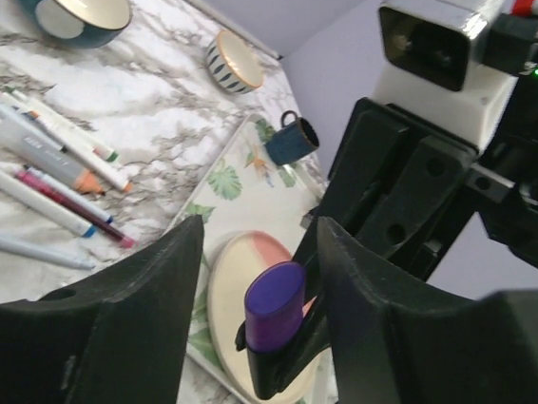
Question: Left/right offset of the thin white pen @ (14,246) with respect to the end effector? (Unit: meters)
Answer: Left 0.190 meters.

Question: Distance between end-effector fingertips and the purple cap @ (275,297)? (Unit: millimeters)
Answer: Approximately 29 millimeters.

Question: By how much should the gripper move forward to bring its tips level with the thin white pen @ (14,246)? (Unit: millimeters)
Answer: Approximately 58 millimeters.

